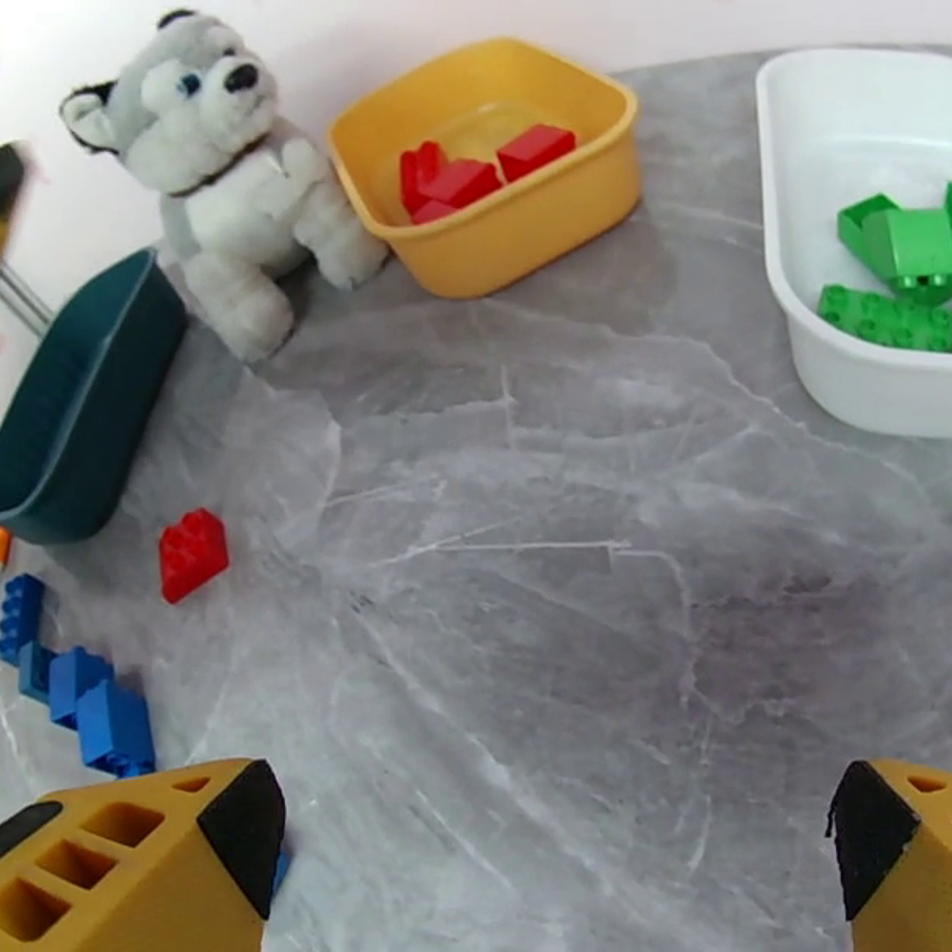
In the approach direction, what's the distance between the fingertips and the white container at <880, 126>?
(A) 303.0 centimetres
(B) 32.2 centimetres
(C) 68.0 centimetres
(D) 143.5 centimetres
(B) 32.2 centimetres

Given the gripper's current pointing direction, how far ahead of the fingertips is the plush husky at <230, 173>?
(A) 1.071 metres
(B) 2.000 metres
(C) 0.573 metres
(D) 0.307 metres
(D) 0.307 metres

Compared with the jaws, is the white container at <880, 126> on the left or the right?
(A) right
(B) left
(A) right

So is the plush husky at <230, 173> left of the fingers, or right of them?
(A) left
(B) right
(A) left

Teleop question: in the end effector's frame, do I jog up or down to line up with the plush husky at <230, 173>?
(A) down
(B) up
(B) up

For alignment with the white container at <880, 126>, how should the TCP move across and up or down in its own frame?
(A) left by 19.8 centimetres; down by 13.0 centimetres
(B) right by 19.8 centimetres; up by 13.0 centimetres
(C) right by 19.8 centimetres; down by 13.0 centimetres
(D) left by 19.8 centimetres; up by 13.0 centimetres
(B) right by 19.8 centimetres; up by 13.0 centimetres

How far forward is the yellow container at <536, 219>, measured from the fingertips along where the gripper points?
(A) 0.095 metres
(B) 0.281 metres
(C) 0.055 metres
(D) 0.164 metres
(B) 0.281 metres

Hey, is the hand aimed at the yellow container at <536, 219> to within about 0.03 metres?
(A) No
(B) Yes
(A) No

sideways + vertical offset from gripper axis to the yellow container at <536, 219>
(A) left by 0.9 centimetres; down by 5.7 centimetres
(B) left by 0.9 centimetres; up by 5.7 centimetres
(B) left by 0.9 centimetres; up by 5.7 centimetres

